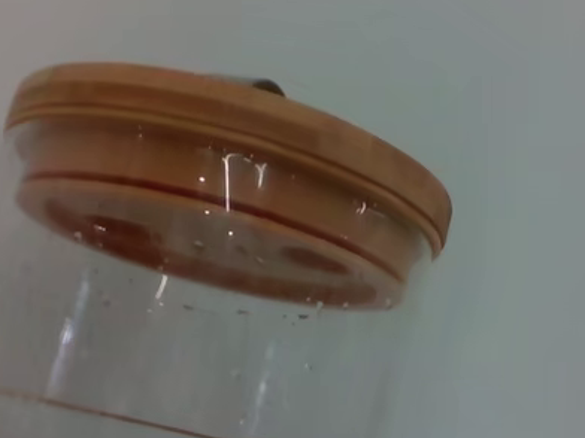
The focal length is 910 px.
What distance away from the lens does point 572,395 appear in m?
0.41

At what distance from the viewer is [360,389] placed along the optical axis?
39.2 centimetres

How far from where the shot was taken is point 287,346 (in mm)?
371

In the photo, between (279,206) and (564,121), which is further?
(564,121)

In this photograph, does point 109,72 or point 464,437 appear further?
point 464,437

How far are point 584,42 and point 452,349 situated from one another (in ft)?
0.53

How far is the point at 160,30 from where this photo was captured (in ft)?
1.32

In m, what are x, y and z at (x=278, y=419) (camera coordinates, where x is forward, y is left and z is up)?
(0.368, 0.006, -0.082)

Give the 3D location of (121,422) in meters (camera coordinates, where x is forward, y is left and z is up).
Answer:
(0.337, 0.063, -0.075)

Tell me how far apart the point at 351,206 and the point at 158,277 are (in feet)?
0.39

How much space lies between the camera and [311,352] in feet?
1.24

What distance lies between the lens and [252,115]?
24.0 cm

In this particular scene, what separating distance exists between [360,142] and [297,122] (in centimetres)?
1.9

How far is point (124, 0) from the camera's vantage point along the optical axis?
1.318ft

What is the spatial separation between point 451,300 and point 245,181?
0.19 metres

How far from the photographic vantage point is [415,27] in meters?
0.43

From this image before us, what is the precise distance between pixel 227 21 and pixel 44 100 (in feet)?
0.54

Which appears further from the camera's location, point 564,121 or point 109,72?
point 564,121

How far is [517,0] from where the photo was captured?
43.7 cm

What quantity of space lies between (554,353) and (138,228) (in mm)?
210

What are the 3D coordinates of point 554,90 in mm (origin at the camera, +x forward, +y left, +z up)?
(432, -125, 62)
